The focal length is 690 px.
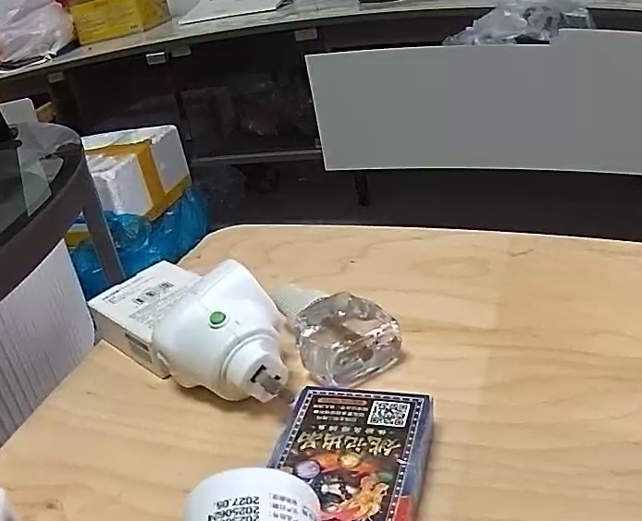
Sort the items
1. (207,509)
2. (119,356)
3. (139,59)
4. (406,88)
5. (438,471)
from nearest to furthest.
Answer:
1. (207,509)
2. (438,471)
3. (119,356)
4. (406,88)
5. (139,59)

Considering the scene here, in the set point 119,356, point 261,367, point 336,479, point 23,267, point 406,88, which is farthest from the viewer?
point 406,88

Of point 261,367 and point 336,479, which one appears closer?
point 336,479

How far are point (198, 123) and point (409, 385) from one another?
1.16 m

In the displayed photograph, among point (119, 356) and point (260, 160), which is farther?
point (260, 160)

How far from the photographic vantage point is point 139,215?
46.86 inches

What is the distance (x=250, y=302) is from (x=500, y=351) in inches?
5.01

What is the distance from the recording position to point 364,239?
18.57 inches

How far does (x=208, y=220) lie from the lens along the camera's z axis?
1.39 m

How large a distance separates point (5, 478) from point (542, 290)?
1.008ft

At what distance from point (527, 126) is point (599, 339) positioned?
792 mm

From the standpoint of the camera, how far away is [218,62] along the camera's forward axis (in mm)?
1316

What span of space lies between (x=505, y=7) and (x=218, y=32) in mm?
513

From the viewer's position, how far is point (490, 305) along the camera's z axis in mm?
378

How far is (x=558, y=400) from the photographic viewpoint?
30.1 cm

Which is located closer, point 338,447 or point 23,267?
point 338,447

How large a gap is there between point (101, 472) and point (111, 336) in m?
0.11

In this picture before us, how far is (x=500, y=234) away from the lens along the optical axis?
1.479ft

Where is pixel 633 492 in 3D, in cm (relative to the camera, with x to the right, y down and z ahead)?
(12.7, 8.6, 24.4)

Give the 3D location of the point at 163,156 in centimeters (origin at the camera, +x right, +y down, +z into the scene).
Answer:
(-29.0, -20.1, 127.0)

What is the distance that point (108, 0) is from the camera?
141.8cm

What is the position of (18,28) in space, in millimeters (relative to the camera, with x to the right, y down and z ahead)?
(-641, -540, 1363)

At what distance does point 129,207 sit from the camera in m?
1.16
